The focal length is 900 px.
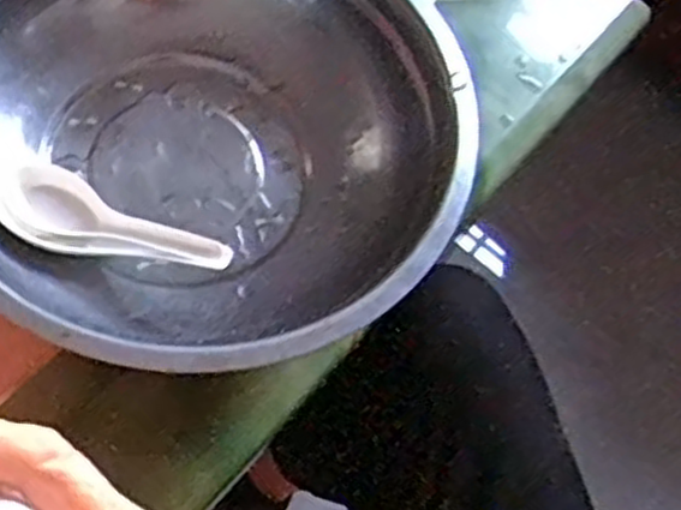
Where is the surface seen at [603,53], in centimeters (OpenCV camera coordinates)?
(14.6, -11.7, 56.0)

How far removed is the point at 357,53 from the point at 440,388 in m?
0.202

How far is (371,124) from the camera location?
46.3cm

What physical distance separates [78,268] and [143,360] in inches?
3.48

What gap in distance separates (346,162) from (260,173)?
0.045 metres

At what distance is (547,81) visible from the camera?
539 mm

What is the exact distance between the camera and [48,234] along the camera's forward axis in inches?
16.42

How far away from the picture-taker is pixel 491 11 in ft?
1.834

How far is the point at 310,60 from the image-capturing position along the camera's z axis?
1.567 ft

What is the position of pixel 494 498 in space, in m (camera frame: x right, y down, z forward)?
(0.079, 0.133, 0.542)

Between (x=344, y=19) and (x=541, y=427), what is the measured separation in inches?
9.81

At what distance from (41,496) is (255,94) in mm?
296

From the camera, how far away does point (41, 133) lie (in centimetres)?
45.1

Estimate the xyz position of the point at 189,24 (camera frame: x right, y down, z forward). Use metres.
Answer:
(-0.082, -0.127, 0.485)

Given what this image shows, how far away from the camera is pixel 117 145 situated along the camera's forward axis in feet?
1.510

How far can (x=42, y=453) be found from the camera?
238 millimetres

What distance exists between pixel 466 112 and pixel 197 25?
0.507 feet

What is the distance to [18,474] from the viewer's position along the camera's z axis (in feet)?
0.772
